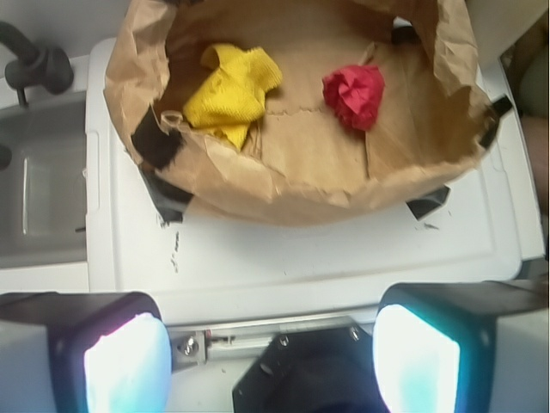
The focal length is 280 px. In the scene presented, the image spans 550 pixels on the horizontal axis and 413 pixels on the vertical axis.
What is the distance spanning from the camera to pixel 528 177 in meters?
0.27

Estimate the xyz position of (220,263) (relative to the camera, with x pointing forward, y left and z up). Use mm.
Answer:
(262, 38, -49)

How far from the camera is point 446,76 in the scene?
187 mm

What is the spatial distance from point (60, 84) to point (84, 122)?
5.2 centimetres

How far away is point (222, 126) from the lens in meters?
0.25

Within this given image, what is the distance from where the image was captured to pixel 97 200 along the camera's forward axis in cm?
27.3

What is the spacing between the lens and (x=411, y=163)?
0.876 feet

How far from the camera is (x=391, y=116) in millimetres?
276

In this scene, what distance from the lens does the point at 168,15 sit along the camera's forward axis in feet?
0.58

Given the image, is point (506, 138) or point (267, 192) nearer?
point (267, 192)

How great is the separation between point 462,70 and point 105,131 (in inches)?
12.37

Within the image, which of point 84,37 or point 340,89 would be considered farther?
point 84,37

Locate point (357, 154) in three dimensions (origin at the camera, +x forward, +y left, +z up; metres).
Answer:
(0.273, -0.093, 0.054)

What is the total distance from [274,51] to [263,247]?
20.0 centimetres

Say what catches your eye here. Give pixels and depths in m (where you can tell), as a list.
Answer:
- brown paper bag [292,184]
- fuzzy yellow cloth [231,86]: 0.241 m
- red paper [353,95]: 0.235 m

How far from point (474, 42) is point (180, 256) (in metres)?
0.29

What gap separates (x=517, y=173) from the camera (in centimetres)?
27.0
